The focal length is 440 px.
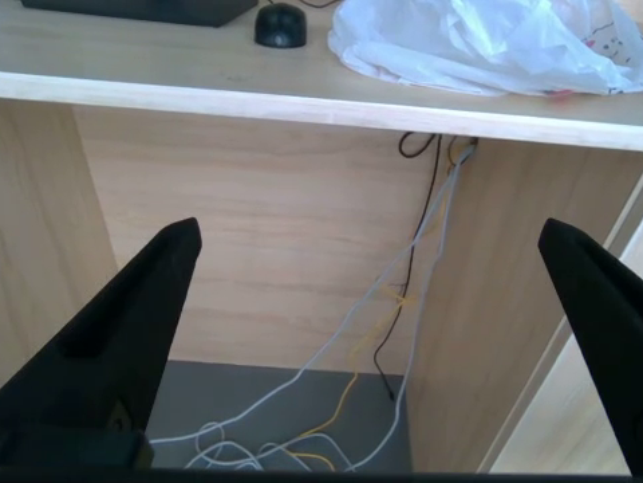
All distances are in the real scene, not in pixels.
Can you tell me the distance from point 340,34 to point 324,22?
6.20 inches

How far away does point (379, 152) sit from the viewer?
81.9cm

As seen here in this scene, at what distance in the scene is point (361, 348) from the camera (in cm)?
113.6

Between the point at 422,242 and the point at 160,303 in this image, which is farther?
the point at 422,242

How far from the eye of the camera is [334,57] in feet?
1.31

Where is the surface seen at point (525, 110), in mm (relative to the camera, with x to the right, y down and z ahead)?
(149, -95, 313)

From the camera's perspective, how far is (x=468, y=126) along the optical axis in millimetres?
309

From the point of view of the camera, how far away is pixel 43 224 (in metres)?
0.77

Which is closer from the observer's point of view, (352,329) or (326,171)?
(326,171)

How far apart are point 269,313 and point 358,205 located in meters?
0.38

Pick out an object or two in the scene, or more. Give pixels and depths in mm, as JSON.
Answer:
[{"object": "counter", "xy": [181, 82], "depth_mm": 319}]

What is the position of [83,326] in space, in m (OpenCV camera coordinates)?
(-0.046, 0.016, 0.085)

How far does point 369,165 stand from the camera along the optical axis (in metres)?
0.84

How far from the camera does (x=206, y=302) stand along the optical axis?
3.531 feet

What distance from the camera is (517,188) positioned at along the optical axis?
564 mm

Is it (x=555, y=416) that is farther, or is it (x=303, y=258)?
(x=303, y=258)

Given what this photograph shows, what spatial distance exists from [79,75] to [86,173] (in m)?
0.62

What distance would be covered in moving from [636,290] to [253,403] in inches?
44.06
